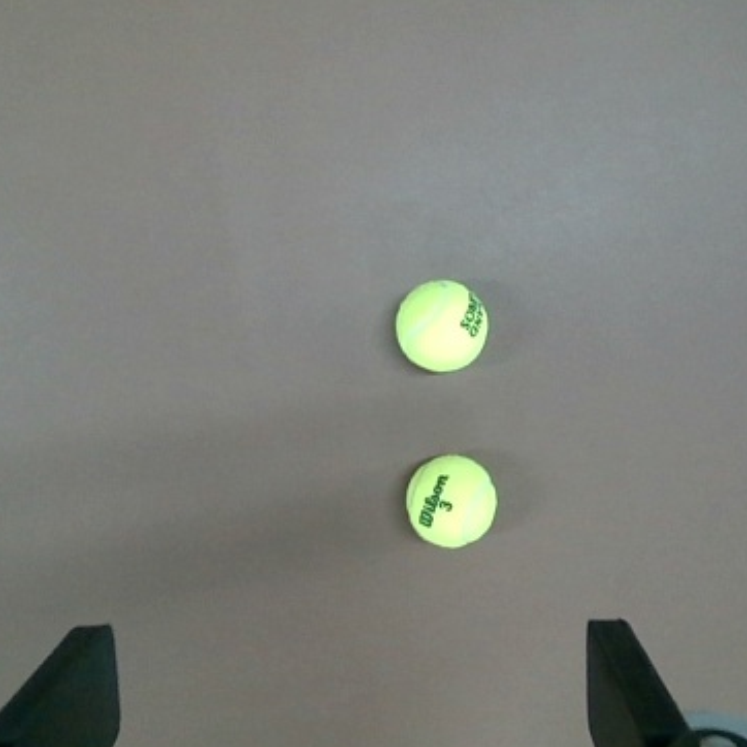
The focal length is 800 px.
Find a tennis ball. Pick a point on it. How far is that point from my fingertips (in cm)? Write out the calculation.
Where the fingertips would meet: at (352, 636), depth ≈ 16.4 cm
Tennis ball: at (444, 316), depth ≈ 56.5 cm
Ahead = object depth - fingertip depth = 56.5 - 16.4 = 40.1 cm
Right of the fingertips ≈ 3.9 cm
Down from the fingertips ≈ -8.0 cm
Total distance = √(ahead² + right² + down²) = √(40.1² + 3.9² + (-8.0)²) = 41.1 cm
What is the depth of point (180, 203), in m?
0.62
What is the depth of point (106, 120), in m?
0.61
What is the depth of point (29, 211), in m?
0.62
